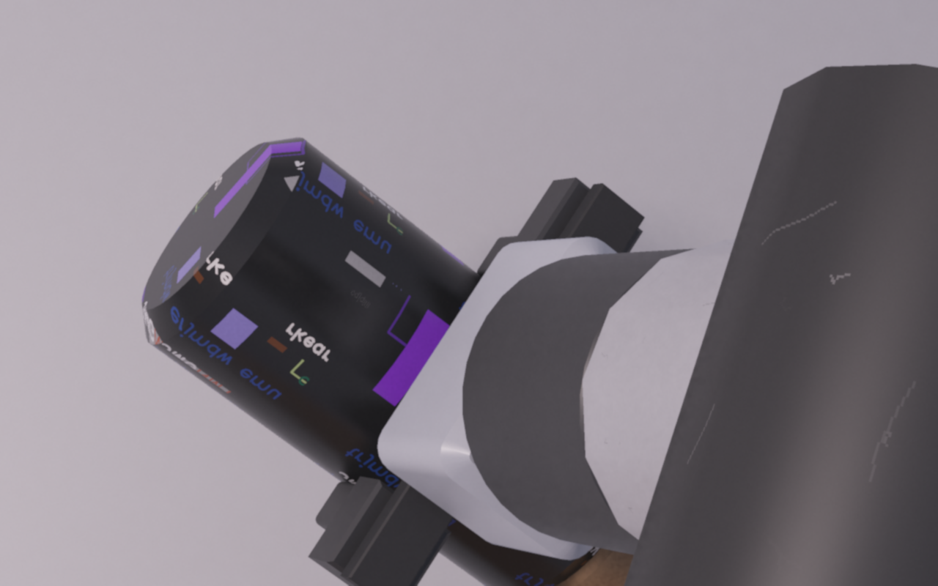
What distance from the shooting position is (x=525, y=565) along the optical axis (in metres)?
0.577

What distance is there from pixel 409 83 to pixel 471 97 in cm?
2.0

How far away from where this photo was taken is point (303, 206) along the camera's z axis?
1.791 ft

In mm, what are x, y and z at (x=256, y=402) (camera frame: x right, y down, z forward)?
(-51, 26, 560)

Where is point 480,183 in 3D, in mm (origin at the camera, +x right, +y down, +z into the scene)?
(4, -34, 736)

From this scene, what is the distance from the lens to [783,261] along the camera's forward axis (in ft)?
1.183

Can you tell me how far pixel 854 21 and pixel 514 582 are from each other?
0.834 feet

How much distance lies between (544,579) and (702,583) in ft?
0.766

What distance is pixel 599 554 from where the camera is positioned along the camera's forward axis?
580 millimetres

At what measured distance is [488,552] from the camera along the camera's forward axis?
577 mm

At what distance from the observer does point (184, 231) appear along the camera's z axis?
58.1cm

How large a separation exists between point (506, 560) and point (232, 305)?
96mm

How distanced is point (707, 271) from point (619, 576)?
18.2 cm

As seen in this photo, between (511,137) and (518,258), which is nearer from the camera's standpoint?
(518,258)

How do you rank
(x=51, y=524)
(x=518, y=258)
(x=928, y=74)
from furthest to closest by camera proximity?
(x=51, y=524)
(x=518, y=258)
(x=928, y=74)

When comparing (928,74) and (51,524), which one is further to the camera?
(51,524)

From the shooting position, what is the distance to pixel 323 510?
0.573 m

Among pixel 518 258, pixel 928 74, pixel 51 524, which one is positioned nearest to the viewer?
pixel 928 74

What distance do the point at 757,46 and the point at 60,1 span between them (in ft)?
0.726

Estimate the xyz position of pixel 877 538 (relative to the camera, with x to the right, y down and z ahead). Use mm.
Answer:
(58, 35, 335)

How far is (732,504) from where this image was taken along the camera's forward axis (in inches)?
13.76

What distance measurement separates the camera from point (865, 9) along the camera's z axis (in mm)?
749
